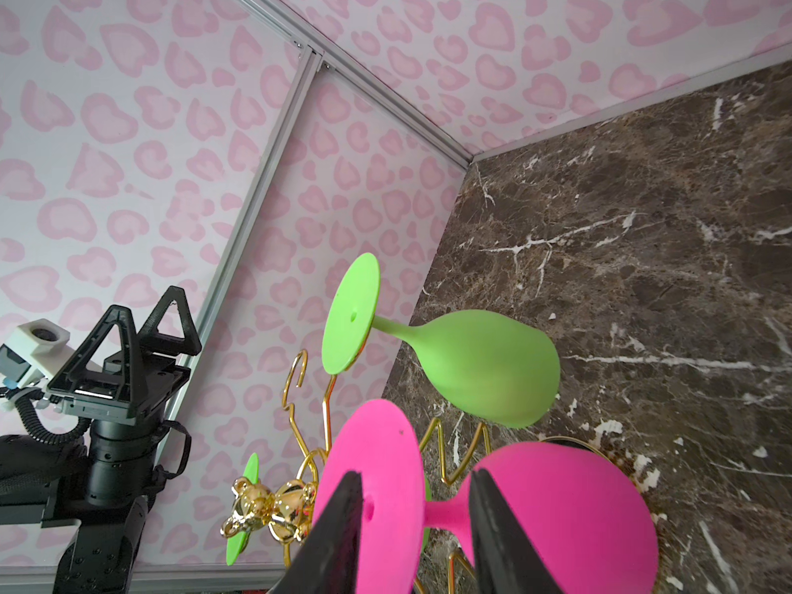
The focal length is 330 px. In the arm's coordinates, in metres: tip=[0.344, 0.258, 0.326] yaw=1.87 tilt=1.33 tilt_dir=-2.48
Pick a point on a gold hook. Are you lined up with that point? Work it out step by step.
Gold hook: pixel (473, 448)
Where the gripper would land if it went straight down: (420, 490)
Error right in the image: about -0.272 m, ignoring height (the point only appears right of the landing spot because of the viewpoint)
Error up in the image: about 0.123 m
Image right, in the arm's axes = (cos(yaw), sin(yaw)) = (cos(1.87), sin(1.87)) = (-0.295, 0.956)
Image up, in the arm's axes = (-sin(yaw), cos(yaw)) = (-0.956, -0.295)
Move = error right * image right + error up * image up = -0.272 * (-0.295, 0.956) + 0.123 * (-0.956, -0.295) = (-0.037, -0.296) m
Target = tip + move = (0.344, 0.258) + (-0.037, -0.296) = (0.307, -0.038) m
Length of the move = sqrt((-0.037)^2 + (-0.296)^2) = 0.298 m
Lined up (within 0.02 m)? 0.298 >= 0.02, so no
